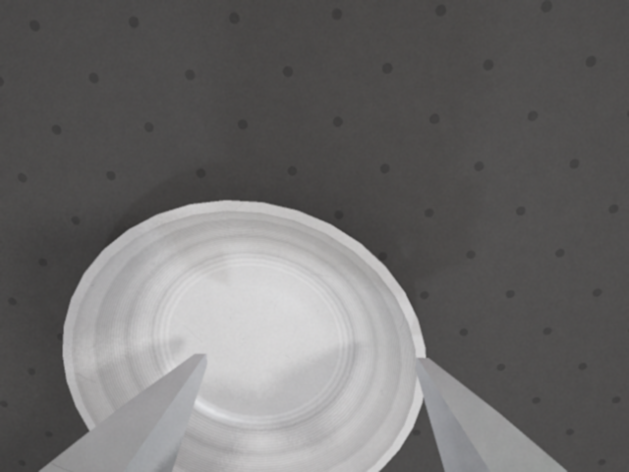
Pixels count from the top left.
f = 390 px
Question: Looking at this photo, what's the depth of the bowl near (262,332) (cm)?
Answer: 14.9 cm

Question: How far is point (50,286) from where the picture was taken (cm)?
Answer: 15.0 cm

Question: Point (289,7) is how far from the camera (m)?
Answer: 0.121 m

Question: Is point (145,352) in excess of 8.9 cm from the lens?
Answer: yes

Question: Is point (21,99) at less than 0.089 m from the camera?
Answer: no

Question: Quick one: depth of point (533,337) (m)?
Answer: 0.151 m

